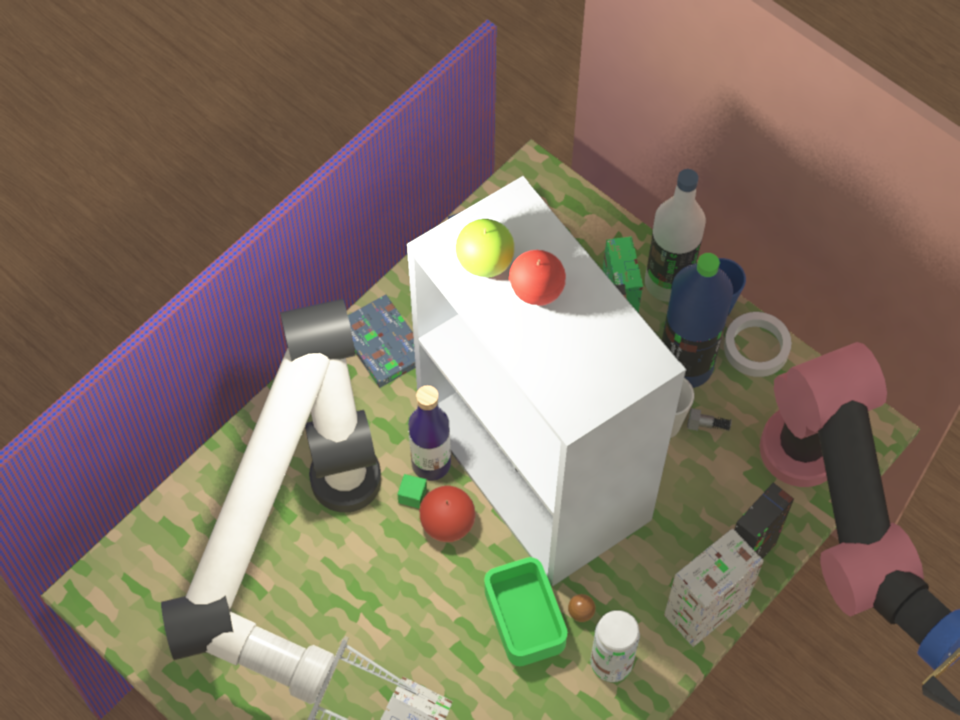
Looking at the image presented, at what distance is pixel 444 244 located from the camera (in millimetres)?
2327

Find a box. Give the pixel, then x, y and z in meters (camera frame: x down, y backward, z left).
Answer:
(712, 587), at (0.311, -2.454, -0.317)

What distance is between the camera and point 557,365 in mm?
2246

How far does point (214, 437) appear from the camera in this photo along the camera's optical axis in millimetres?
2744

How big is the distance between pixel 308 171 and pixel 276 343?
108.5 centimetres

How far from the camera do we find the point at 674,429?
8.893 ft

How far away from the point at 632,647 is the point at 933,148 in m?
0.80

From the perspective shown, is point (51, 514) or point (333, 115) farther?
point (333, 115)

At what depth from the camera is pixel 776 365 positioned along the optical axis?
2.77 metres

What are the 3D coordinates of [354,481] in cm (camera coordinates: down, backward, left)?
(17.9, -264.8, 18.5)

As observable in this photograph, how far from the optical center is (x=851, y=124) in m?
2.57

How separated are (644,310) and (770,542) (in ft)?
1.48

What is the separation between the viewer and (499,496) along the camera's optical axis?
105.75 inches

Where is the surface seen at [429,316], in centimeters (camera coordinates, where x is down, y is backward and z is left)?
(-6.1, -250.2, 7.0)

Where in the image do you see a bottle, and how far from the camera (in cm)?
(697, 317), 258.2 cm

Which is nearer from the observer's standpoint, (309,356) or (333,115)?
(309,356)

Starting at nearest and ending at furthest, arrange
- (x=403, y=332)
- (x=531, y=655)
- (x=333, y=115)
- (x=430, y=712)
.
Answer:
(x=430, y=712)
(x=531, y=655)
(x=403, y=332)
(x=333, y=115)

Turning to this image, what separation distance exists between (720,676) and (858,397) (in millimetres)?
1116

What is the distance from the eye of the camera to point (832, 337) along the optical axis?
302.7 centimetres
